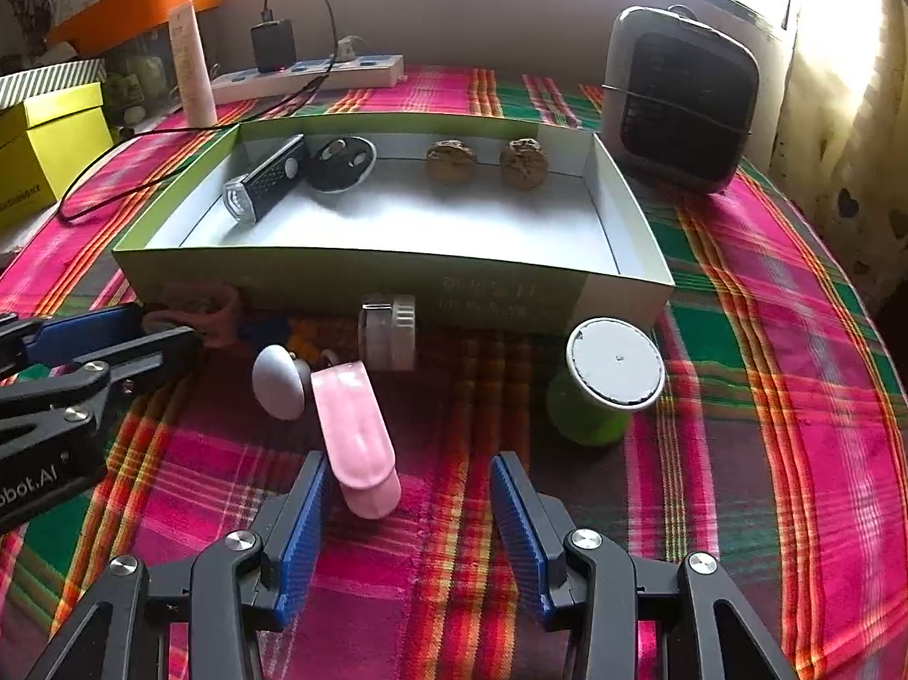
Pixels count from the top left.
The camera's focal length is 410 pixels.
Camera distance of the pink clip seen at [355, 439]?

The pink clip seen at [355, 439] is at a depth of 4.3 inches.

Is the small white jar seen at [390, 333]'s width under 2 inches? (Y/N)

Y

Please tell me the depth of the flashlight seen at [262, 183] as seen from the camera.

The flashlight seen at [262, 183] is at a depth of 7.9 inches.

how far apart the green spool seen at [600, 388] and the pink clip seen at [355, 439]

Taking depth into account, the green spool seen at [600, 388] and the pink clip seen at [355, 439] are 2.8 inches apart.

